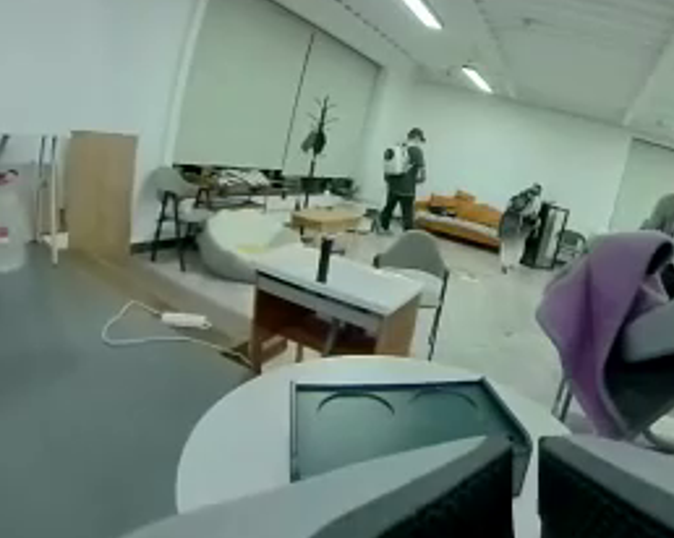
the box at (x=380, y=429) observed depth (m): 0.4
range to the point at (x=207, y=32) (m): 3.7
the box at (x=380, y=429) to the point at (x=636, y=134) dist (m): 5.1
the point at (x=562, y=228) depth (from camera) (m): 4.4
